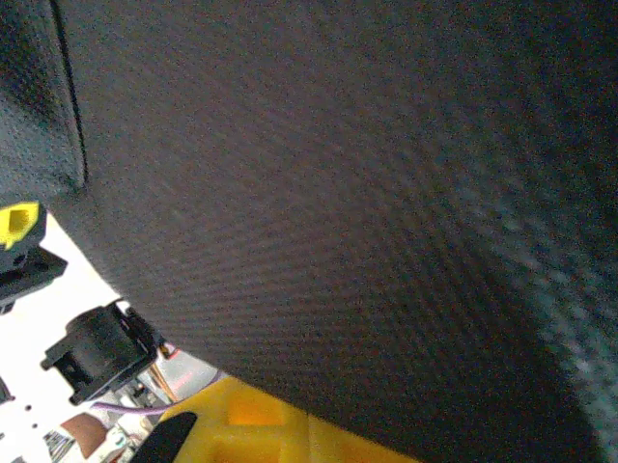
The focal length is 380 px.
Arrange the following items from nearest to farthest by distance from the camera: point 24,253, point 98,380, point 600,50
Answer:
point 600,50
point 24,253
point 98,380

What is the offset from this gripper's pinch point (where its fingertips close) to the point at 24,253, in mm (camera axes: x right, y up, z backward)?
(-130, 24, -74)

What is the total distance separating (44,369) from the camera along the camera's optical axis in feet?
1.265

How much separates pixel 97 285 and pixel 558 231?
2.626ft

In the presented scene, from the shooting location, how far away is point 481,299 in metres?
0.066

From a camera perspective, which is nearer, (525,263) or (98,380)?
(525,263)

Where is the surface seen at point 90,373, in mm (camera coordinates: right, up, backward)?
(-230, -151, -387)

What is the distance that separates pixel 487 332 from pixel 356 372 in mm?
27

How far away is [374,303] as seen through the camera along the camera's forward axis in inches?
2.99

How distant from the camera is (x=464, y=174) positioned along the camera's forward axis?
6.4 cm

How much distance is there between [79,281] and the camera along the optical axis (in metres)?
0.687

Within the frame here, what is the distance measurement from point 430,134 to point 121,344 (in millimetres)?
436

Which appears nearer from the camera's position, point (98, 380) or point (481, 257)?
point (481, 257)

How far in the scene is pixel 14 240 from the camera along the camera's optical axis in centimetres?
15.6

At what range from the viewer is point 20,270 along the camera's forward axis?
17.2 centimetres

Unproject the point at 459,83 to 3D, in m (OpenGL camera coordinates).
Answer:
(0.024, 0.024, -0.061)

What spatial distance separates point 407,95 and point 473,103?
1.1cm

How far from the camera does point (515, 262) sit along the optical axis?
6.3cm

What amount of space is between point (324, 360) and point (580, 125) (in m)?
0.064

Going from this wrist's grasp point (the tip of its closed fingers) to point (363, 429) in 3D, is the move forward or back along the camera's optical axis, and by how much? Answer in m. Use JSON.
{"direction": "back", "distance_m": 0.035}

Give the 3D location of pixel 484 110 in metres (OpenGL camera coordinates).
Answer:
(0.028, 0.019, -0.061)

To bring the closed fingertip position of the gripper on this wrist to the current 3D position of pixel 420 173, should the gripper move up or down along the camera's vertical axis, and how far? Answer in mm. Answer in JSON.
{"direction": "up", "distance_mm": 45}

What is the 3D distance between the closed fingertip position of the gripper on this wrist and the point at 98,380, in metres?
0.386

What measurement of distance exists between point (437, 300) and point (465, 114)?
0.033m

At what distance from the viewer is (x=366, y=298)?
77mm

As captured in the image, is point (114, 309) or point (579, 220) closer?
point (579, 220)

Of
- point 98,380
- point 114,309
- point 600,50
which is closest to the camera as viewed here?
point 600,50
